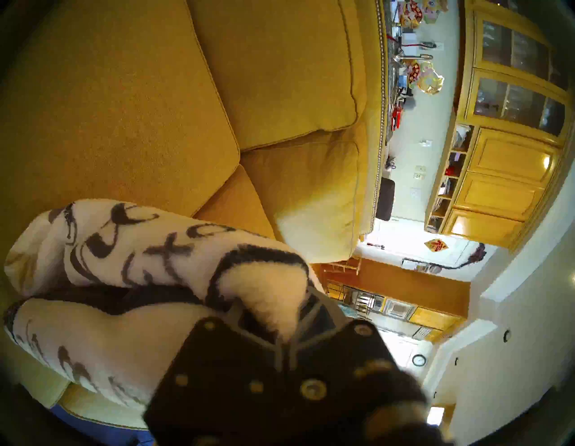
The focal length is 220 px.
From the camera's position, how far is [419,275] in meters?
3.470

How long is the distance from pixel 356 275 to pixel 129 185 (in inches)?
152.01

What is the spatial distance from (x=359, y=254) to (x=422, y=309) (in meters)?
1.345

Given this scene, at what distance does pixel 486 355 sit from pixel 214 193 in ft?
12.369

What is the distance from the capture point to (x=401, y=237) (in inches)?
122.77

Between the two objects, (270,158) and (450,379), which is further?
(450,379)

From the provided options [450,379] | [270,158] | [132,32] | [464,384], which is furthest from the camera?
[450,379]

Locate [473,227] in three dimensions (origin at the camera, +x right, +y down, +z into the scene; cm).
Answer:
(196.4, 3.4, 204.8)

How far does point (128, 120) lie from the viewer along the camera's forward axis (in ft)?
0.869

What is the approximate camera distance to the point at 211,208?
0.487 meters

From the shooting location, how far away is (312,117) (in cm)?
51.7

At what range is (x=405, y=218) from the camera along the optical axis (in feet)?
9.236

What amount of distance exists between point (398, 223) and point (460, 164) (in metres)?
1.321

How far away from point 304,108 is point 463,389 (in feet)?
13.891

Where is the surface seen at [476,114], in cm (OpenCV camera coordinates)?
(140.5, -81.1, 134.0)

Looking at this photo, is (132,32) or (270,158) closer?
(132,32)

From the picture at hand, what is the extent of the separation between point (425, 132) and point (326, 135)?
1881 mm

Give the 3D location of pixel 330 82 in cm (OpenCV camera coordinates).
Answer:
(9.5, -30.7, 44.6)

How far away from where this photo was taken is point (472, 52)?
3.423 feet

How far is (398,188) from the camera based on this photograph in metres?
2.511

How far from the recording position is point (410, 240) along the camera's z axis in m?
3.075

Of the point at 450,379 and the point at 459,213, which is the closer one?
the point at 459,213

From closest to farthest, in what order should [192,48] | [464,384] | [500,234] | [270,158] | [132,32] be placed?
[132,32] → [192,48] → [270,158] → [500,234] → [464,384]
